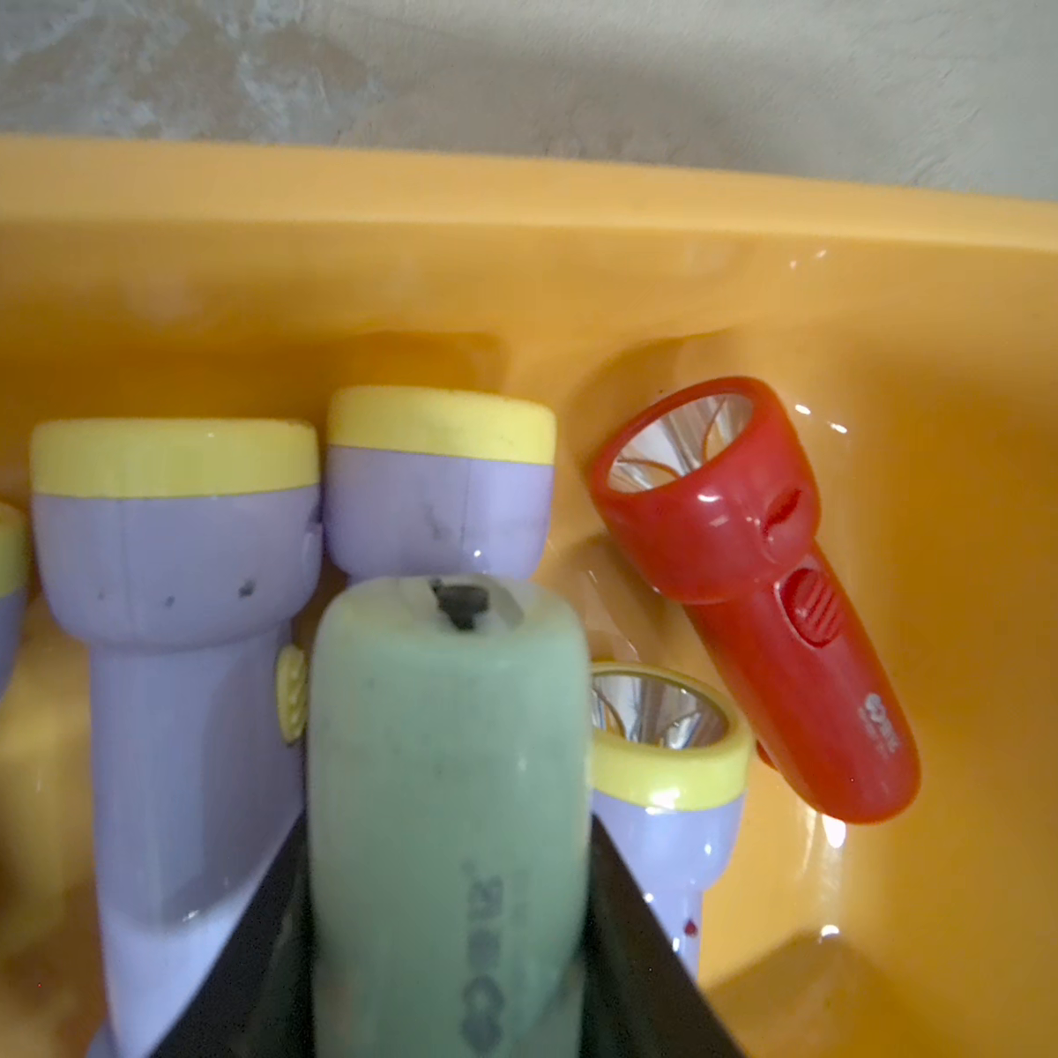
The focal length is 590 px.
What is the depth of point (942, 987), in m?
0.183
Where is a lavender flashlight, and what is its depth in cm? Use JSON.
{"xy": [177, 509], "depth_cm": 8.7}
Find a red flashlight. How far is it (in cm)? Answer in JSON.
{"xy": [700, 482], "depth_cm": 12.8}
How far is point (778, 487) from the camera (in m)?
0.130
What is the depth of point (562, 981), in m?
0.070
